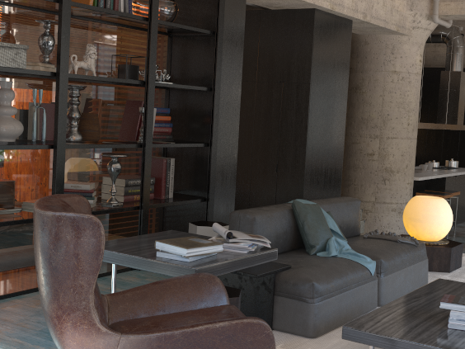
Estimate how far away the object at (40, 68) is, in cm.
521.5
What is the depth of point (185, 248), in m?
3.90
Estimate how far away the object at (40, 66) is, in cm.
522.1
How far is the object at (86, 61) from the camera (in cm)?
587.8
